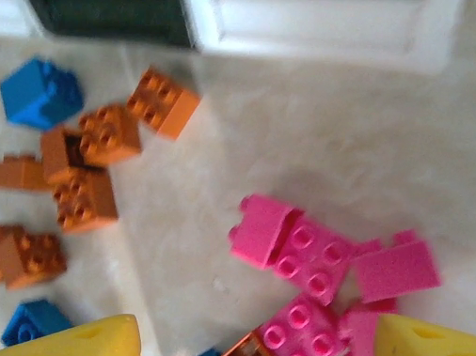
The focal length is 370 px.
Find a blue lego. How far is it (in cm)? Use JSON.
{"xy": [42, 96], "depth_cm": 23.7}
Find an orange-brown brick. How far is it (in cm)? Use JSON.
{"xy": [159, 102], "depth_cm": 21.6}
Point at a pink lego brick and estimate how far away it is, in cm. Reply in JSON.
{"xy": [299, 334], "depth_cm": 17.4}
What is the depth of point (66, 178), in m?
0.23
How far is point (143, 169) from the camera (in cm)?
24.0
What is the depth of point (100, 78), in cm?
26.2
